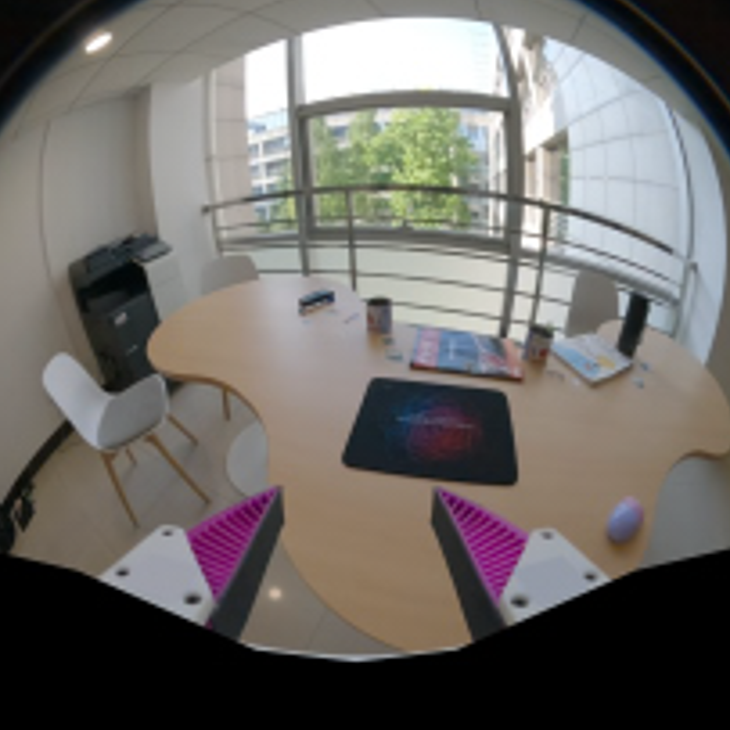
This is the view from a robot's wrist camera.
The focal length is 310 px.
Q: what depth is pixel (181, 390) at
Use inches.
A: Depth: 76.8 in.
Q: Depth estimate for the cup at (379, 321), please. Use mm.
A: I'd estimate 861 mm.
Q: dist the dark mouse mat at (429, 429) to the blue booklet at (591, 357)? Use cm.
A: I'd say 57.8 cm.
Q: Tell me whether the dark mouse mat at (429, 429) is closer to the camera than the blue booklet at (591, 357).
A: Yes
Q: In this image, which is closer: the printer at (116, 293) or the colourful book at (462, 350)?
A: Looks like the colourful book.
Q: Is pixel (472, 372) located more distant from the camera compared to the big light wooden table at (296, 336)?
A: No
